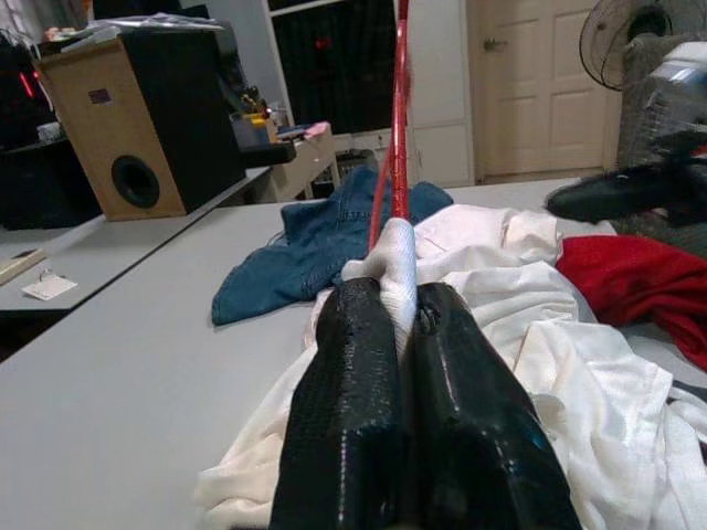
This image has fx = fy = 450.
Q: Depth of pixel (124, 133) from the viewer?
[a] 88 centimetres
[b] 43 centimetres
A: [a] 88 centimetres
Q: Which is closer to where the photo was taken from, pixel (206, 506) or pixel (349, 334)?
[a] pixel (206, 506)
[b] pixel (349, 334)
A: [b] pixel (349, 334)
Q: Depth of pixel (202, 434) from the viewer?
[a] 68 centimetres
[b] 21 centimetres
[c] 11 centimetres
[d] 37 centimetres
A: [d] 37 centimetres
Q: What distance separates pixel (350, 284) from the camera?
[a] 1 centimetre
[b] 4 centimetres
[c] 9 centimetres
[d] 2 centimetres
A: [c] 9 centimetres
